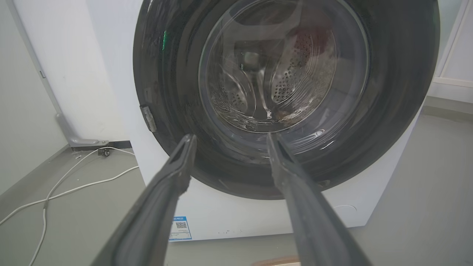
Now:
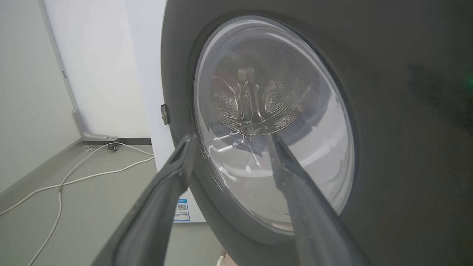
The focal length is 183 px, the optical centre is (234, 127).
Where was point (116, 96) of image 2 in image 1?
[102, 95]
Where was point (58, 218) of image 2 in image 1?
[43, 240]
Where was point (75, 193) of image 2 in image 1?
[62, 208]
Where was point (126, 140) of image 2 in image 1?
[118, 144]
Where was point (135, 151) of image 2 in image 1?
[128, 155]
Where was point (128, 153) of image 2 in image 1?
[120, 158]
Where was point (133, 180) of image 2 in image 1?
[126, 190]
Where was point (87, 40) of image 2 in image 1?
[63, 33]
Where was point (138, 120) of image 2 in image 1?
[129, 120]
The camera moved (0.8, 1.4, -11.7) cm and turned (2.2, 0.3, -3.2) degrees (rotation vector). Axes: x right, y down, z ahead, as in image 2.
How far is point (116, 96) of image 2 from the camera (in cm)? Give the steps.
In image 1: (102, 95)
Lens distortion: small
Corrected for the turn = (102, 95) rotated by (-2.2, -0.3, 3.2) degrees = (103, 95)
Parallax in x = 103 - 116 = -13 px
Pixels from centre = 103 - 234 = -131 px
Depth = (focal length × move right - pixels from centre × move ahead) / parallax = (183 × 0.8 - (-131) × (-11.7)) / (-13) = (146.4 - 1532.7) / (-13) = -1386.3 / (-13) = 106.6 cm
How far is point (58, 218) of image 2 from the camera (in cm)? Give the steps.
In image 1: (43, 240)
Lens distortion: too large to triangulate
Estimated depth ≈ 68.7 cm
